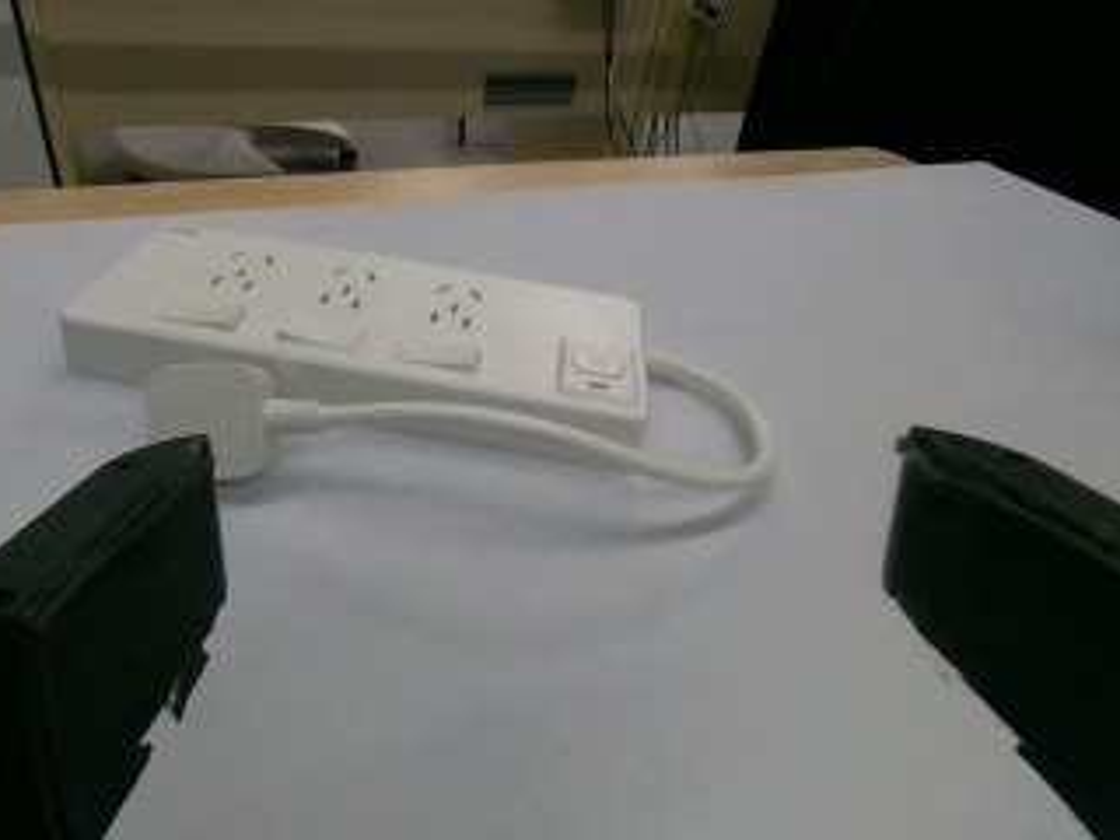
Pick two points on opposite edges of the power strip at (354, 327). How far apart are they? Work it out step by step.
Real size ≈ 21.4 cm
Edge pixels: (80, 294), (646, 363)
Size in the image = √((646 − 80)² + (363 − 294)²) = 570 px
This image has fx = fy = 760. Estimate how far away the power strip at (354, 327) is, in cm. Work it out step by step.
Depth = focal length × real size ÷ size in the image = 760 × 21.4 ÷ 570 = 28.5 cm
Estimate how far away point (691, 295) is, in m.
0.391
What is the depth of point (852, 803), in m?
0.186
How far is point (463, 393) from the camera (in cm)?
26.5
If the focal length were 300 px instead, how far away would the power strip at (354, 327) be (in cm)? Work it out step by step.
Depth = focal length × real size ÷ size in the image = 300 × 21.4 ÷ 570 = 11.3 cm
